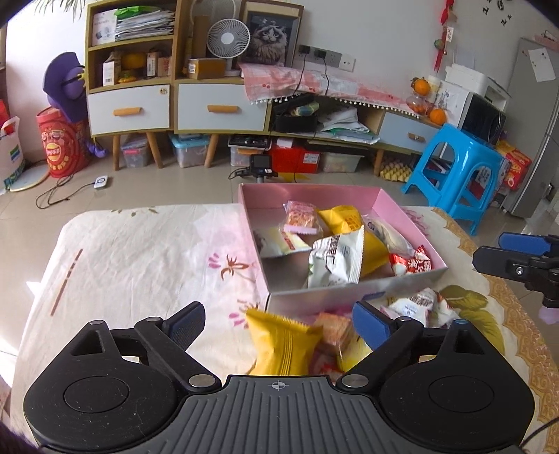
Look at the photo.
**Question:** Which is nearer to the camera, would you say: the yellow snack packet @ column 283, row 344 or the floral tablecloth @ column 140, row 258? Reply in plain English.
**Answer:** Of the two, the yellow snack packet @ column 283, row 344 and the floral tablecloth @ column 140, row 258, the one nearest the camera is the yellow snack packet.

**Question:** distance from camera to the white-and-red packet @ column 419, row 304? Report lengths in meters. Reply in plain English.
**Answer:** The camera is separated from the white-and-red packet @ column 419, row 304 by 0.248 meters.

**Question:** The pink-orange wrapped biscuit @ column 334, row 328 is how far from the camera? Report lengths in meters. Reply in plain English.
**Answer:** In camera coordinates, the pink-orange wrapped biscuit @ column 334, row 328 has a depth of 0.239 meters.

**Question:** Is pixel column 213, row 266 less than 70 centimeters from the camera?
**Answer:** Yes.

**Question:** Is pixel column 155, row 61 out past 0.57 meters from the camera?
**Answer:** Yes.

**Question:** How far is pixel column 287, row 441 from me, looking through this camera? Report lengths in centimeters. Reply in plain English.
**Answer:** Pixel column 287, row 441 sits 3.9 centimeters from the camera.

